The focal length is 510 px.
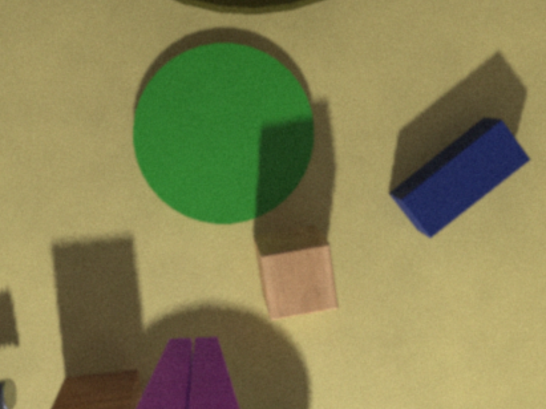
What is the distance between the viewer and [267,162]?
27.6 centimetres

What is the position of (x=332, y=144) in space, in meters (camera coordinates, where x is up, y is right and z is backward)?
(0.033, 0.032, -0.283)

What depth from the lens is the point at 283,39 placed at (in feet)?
0.874

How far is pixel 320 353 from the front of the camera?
31.1cm

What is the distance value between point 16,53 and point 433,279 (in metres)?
0.261

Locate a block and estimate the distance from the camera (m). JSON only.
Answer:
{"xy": [460, 175], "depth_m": 0.279}

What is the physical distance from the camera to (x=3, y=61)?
248 millimetres

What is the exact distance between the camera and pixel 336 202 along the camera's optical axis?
11.47 inches

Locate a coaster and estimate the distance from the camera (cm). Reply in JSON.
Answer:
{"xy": [223, 133], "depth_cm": 26.9}

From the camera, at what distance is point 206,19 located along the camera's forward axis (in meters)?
0.258

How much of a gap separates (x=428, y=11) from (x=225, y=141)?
12.8 cm

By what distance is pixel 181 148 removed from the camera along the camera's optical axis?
268mm

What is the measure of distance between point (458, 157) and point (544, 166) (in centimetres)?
6.1

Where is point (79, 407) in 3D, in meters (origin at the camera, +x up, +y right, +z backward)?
(-0.104, -0.100, -0.265)

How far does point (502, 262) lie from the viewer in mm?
314
